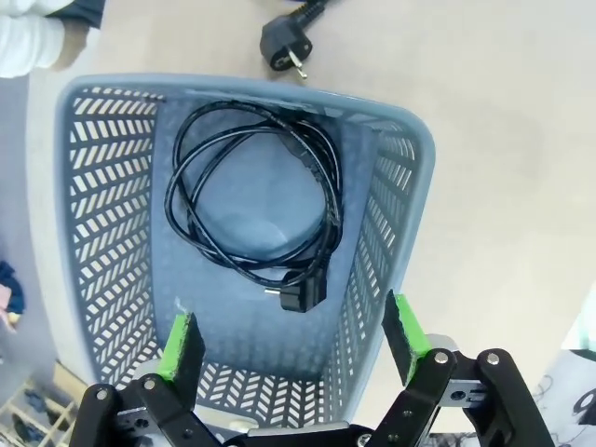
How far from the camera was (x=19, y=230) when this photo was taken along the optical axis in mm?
1436

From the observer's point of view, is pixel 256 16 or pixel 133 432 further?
pixel 256 16

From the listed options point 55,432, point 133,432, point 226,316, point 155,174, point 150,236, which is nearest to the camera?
point 133,432

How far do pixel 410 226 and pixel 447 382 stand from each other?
3.85 inches

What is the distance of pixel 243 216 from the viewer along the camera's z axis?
0.309 m

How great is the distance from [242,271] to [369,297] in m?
0.129

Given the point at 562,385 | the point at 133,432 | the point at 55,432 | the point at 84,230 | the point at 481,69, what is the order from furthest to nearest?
the point at 55,432, the point at 562,385, the point at 481,69, the point at 84,230, the point at 133,432

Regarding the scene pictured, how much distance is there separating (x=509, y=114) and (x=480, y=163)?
0.056m

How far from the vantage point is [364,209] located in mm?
293

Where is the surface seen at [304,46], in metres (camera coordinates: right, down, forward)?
(0.004, -0.141, 0.235)

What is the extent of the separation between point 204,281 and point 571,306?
0.431 m

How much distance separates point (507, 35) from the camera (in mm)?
226

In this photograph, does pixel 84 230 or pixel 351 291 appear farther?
pixel 351 291

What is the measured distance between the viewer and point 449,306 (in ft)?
1.052

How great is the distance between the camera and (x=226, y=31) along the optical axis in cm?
25.4

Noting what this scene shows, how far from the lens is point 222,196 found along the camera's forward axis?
0.304m

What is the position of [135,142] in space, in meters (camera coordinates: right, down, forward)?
(-0.141, -0.074, 0.261)

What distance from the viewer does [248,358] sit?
367 millimetres

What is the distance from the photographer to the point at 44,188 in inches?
51.55

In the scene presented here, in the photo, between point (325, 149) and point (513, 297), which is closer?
point (325, 149)

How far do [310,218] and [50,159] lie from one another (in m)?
1.527

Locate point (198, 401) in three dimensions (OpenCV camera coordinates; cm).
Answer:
(-10.6, 18.3, 31.5)

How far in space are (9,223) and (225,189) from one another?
1.960m
